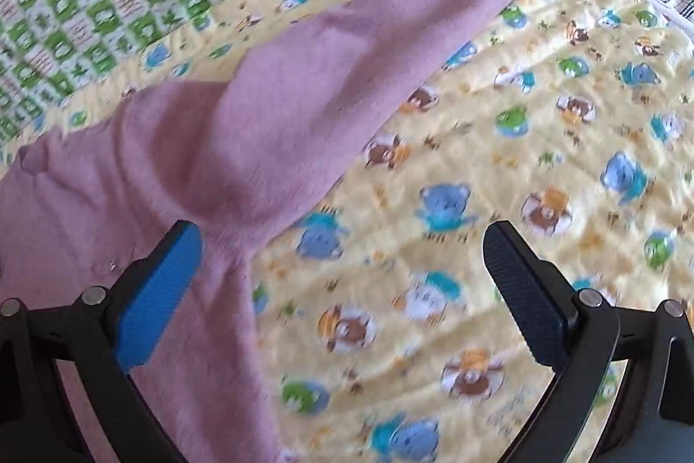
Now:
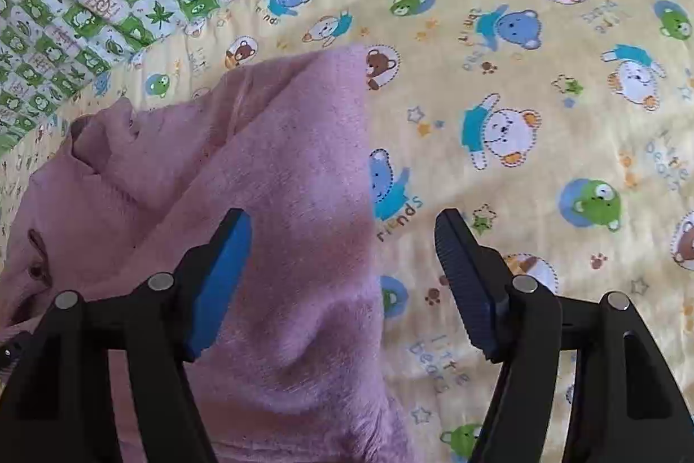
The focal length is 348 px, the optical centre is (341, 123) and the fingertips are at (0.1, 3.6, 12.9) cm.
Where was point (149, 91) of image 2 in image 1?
[73, 123]
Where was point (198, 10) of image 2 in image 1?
[104, 67]
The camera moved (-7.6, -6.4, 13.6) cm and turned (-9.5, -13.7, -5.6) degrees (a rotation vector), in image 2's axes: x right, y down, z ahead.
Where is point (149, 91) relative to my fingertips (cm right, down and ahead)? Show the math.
Match in image 1: (73, 123)
Lens distortion: noticeable, but triangulation still works here
Without the rotation = (73, 123) rotated by (9.5, 13.7, 5.6) degrees = (187, 49)
Disparity in y = 49 - 91 = -42 px
Pixels from centre = 49 - 123 = -74 px
Depth = (focal length * move down - pixels from centre * move ahead) / disparity = (348 * (-6.4) - (-74) * 13.6) / (-42) = (-2227.2 - (-1006.4)) / (-42) = -1220.8 / (-42) = 29.1 cm
Right of the camera ≈ -18.1 cm
Down from the camera ≈ -3.1 cm
Offset = (right, down, depth) - fingertips = (-18.1, -3.1, 29.1) - (0.1, 3.6, 12.9) = (-18.2, -6.7, 16.2) cm
Is that point where the fingertips would close? no
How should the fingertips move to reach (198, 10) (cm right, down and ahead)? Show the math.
Match in image 1: (104, 67)
Lens distortion: too large to triangulate
Depth ≈ 29.6 cm
Right of the camera ≈ -13.5 cm
Down from the camera ≈ -10.7 cm
Offset = (right, down, depth) - fingertips = (-13.5, -10.7, 29.6) - (0.1, 3.6, 12.9) = (-13.6, -14.3, 16.7) cm
Is that point where the fingertips would close? no
